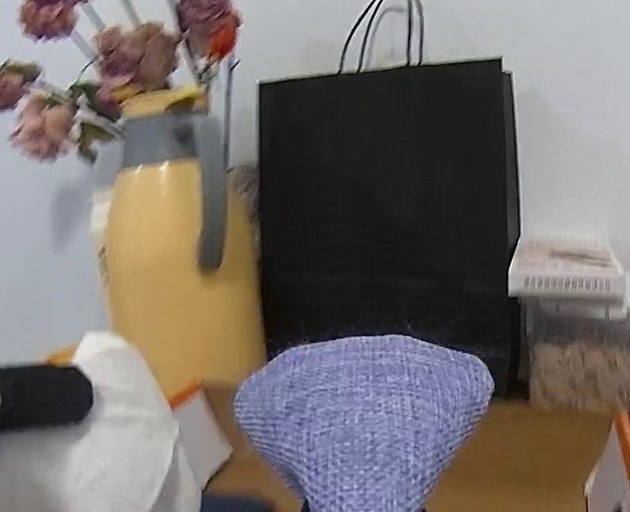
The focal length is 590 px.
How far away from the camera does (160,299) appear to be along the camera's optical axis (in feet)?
1.587

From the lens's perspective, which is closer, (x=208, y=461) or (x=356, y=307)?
(x=208, y=461)

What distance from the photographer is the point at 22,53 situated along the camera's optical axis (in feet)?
2.855

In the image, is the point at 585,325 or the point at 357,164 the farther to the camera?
the point at 357,164

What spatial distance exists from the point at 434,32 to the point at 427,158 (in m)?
0.184

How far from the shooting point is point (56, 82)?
2.769 ft

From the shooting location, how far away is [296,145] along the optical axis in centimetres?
58.2

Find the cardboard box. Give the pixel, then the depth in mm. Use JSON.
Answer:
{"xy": [616, 473], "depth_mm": 306}

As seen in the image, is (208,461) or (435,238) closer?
(208,461)

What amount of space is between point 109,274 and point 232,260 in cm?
11.7

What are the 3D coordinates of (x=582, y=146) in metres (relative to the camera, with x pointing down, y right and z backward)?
(-0.124, 0.273, -0.563)

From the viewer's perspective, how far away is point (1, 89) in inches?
25.12

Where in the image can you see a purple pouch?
(362, 426)

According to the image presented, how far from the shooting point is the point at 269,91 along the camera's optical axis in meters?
0.587

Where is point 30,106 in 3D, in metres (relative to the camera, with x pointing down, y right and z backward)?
(-0.169, -0.299, -0.561)

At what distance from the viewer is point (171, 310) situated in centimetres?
48.4

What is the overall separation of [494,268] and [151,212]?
29.8 cm

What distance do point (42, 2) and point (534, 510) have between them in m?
0.620

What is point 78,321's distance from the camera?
90.5 centimetres
